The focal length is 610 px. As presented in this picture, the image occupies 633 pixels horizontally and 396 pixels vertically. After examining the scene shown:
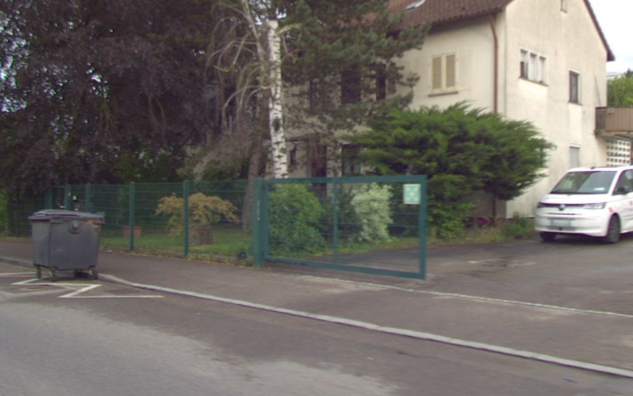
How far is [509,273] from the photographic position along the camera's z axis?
10.2 metres

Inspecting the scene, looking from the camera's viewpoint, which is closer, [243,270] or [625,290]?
[625,290]

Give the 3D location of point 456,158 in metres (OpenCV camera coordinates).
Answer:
(3.45, -0.94, 14.75)

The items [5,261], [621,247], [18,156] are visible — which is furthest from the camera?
[18,156]

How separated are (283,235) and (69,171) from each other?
9.12 m

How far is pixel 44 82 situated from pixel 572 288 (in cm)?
1536

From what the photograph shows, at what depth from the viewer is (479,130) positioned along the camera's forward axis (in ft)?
48.9

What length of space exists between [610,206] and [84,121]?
48.7 ft

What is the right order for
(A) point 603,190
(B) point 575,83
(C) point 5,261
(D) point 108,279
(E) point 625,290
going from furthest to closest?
(B) point 575,83
(C) point 5,261
(A) point 603,190
(D) point 108,279
(E) point 625,290

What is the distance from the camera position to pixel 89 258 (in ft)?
39.5

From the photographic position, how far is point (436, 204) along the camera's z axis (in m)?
14.8

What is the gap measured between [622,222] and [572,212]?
1.46m

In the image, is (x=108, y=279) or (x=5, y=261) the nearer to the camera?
(x=108, y=279)

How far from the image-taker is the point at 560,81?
2111cm

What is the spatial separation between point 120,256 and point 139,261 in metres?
1.51

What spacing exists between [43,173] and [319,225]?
31.2ft

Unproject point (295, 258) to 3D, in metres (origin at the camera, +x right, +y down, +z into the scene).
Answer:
(-0.39, 1.20, 12.68)

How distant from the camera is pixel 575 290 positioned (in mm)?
8610

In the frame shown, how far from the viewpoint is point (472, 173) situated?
1493 cm

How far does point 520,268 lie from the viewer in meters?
10.9

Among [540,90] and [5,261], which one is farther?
[540,90]

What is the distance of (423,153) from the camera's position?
15.3 meters

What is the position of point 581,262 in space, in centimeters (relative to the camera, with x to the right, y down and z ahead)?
(502, 119, 1120)
